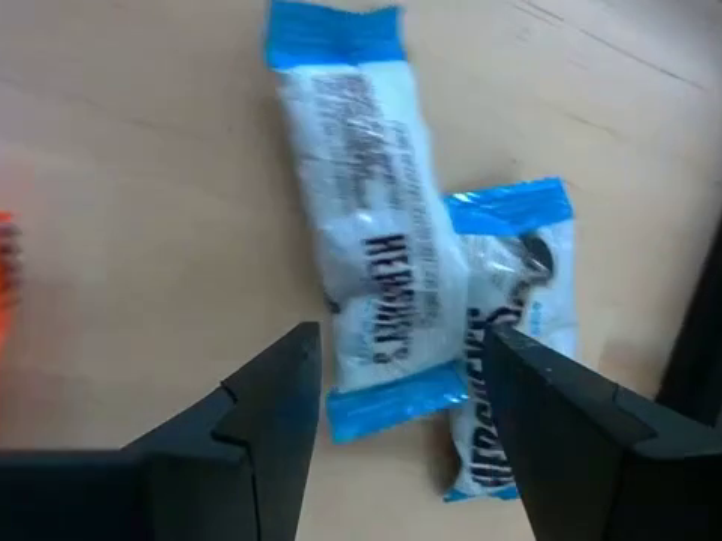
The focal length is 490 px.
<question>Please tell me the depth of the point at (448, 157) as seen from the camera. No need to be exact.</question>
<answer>12 cm</answer>
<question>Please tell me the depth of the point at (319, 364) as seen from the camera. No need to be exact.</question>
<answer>10 cm</answer>
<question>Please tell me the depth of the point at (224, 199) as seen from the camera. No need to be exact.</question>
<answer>10 cm</answer>
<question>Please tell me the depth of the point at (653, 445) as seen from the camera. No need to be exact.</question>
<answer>6 cm</answer>
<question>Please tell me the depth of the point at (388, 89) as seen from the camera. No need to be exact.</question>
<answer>10 cm</answer>
